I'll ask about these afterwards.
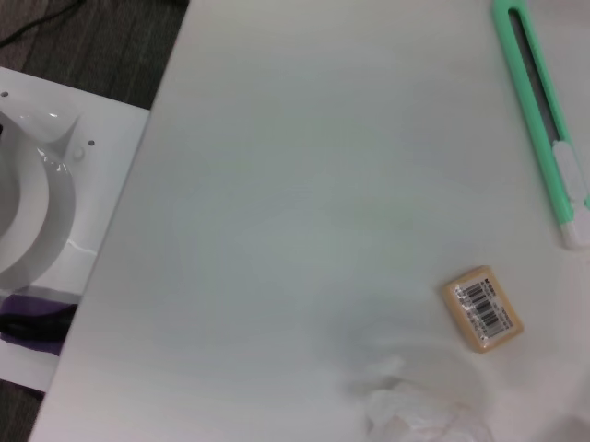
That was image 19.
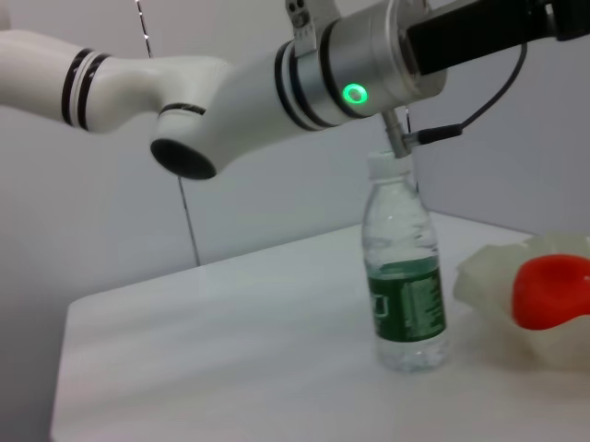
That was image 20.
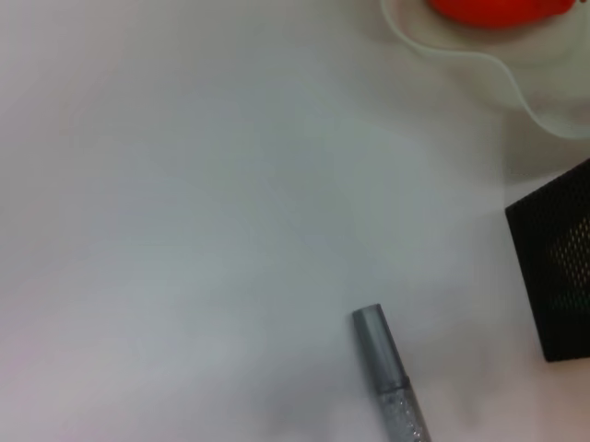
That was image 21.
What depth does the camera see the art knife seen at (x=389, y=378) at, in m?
0.215 m
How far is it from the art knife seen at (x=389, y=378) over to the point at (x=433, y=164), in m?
0.102 m
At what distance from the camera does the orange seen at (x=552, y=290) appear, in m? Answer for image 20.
0.440 m
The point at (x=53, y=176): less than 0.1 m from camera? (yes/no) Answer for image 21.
no
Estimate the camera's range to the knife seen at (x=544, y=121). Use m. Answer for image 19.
0.260 m
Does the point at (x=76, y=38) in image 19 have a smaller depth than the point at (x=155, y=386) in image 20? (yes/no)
no
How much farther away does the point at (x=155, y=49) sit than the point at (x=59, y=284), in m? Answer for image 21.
0.038 m
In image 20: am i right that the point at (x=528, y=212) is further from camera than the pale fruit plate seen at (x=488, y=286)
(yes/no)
yes
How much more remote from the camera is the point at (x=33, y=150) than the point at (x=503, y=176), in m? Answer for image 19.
0.412 m
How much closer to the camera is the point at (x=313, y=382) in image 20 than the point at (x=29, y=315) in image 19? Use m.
0.264 m
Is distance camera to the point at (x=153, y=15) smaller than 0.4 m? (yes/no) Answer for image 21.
yes
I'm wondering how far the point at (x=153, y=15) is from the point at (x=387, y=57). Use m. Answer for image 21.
0.111 m
